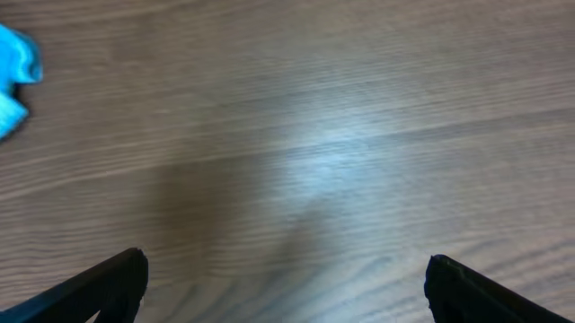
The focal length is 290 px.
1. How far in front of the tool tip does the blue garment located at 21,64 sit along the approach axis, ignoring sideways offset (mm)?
143 mm
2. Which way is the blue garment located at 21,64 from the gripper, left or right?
left
